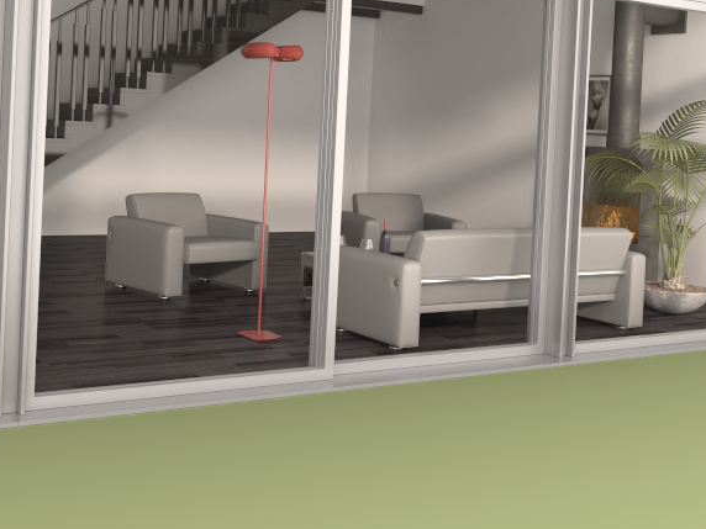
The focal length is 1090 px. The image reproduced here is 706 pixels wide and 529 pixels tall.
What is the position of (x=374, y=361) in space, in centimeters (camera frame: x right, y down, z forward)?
(11, 51, 591)

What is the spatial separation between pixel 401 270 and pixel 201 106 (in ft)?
21.5

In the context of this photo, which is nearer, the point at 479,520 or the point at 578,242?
the point at 479,520

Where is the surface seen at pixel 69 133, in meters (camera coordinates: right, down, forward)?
(-2.77, -1.27, 10.58)

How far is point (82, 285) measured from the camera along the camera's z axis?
840cm

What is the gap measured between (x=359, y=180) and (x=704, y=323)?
635 cm

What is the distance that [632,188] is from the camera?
8277 millimetres

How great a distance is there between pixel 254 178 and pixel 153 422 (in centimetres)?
829

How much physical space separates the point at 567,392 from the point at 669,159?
3.05 metres

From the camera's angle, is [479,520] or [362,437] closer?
[479,520]

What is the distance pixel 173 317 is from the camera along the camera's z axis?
7.27 meters

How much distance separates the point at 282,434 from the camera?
4.72 meters

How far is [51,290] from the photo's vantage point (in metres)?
8.10

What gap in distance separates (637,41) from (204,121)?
520 cm

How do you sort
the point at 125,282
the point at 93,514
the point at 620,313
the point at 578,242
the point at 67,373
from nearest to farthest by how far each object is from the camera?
the point at 93,514
the point at 67,373
the point at 578,242
the point at 620,313
the point at 125,282

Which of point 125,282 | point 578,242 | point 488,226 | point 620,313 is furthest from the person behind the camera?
point 488,226

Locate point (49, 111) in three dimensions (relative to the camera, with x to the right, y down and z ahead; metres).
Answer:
(-3.21, -1.61, 11.43)

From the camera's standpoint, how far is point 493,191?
466 inches

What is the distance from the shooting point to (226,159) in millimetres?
12676

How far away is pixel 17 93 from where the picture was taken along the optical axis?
4.57 metres

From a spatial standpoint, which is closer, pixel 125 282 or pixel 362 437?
pixel 362 437

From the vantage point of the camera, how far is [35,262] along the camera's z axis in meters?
4.72

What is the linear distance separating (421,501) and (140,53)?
7.85m
